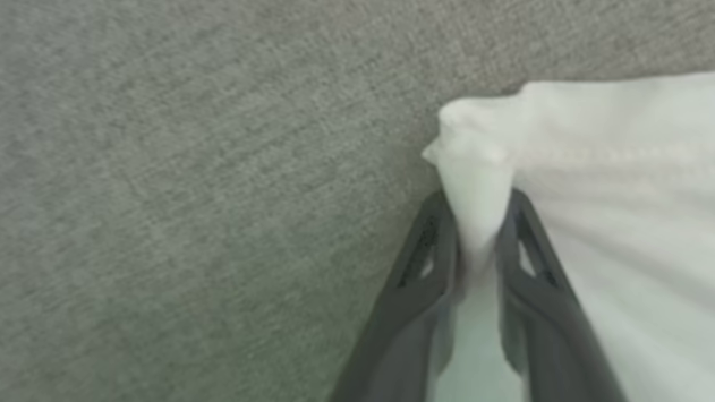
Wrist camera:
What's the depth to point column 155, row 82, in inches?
It's roughly 3.9 in from the lens.
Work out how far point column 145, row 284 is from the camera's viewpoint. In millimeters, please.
Looks like 104 mm.
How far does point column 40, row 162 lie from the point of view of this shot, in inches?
About 4.1 in from the camera.
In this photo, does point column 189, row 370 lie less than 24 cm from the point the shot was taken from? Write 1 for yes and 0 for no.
1
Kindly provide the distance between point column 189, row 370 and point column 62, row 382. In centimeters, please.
Around 2.2 cm, point to point.
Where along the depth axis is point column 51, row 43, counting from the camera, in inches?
About 4.0 in from the camera.
